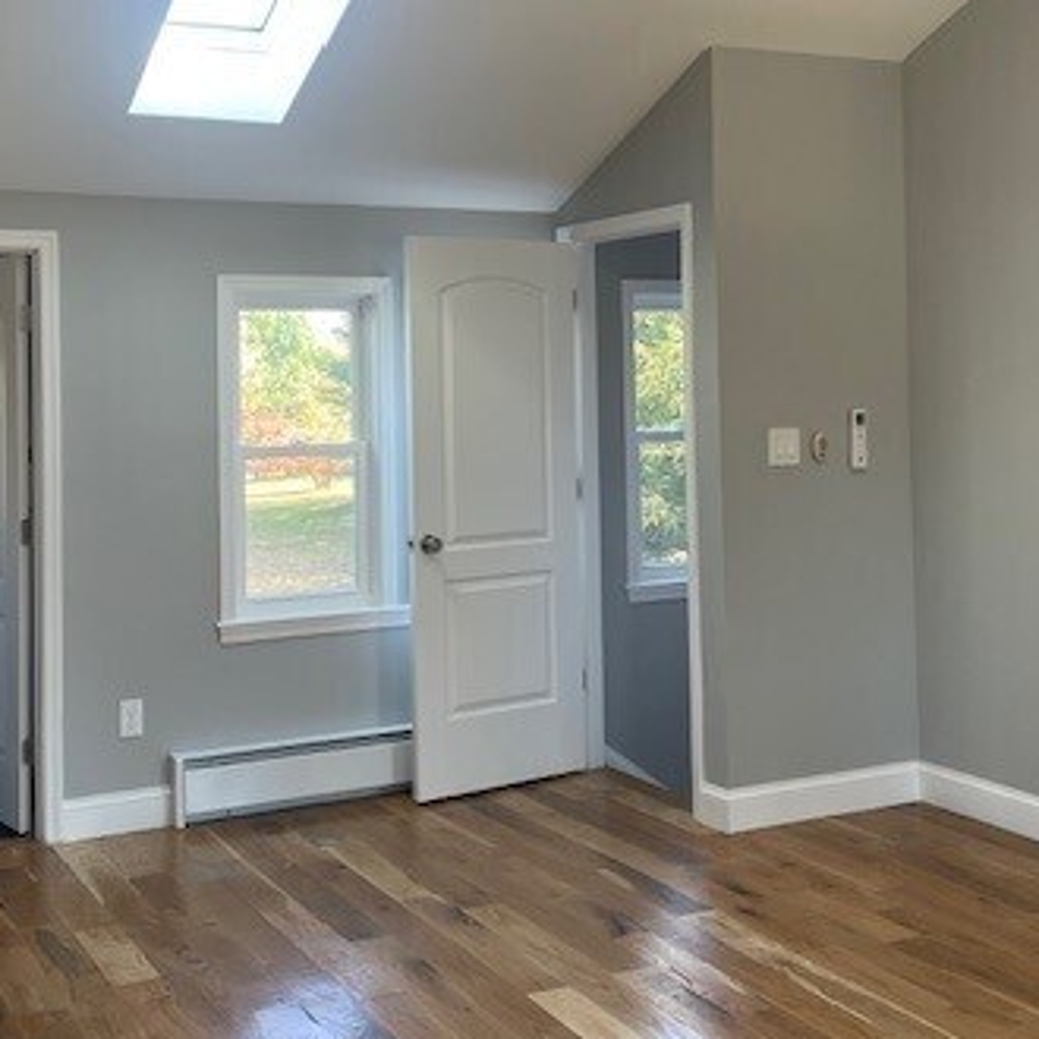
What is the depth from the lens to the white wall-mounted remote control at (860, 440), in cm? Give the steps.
Edges: (859, 408), (859, 472)
Physical size across the view ≈ 22.4 cm
Apparent size = 472 − 408 = 64 px
Focal length ≈ 1490 px
Depth = focal length × physical size / apparent size = 1490 × 22.4 / 64 = 521.5 cm
